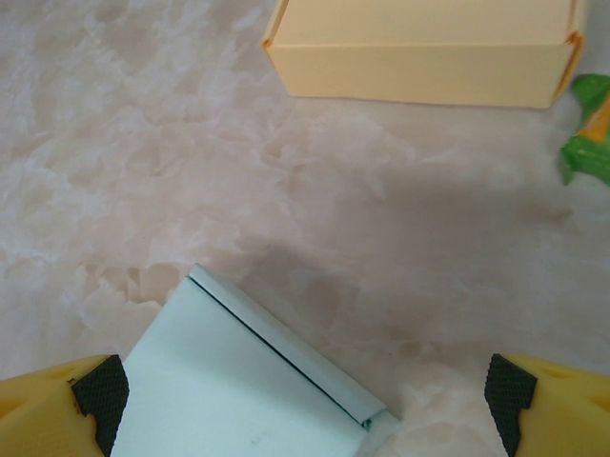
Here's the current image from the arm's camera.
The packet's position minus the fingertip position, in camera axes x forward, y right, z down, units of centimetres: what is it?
[6.5, 12.2, -7.8]
